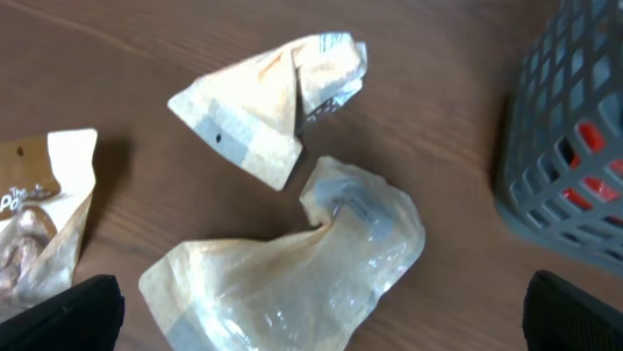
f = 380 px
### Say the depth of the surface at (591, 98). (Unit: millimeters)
228 mm

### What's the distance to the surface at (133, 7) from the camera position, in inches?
16.7 in

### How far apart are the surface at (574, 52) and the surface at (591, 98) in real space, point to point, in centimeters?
6.4 cm

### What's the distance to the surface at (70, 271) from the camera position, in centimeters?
29.1 cm

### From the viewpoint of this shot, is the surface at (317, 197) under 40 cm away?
yes

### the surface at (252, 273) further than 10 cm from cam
yes

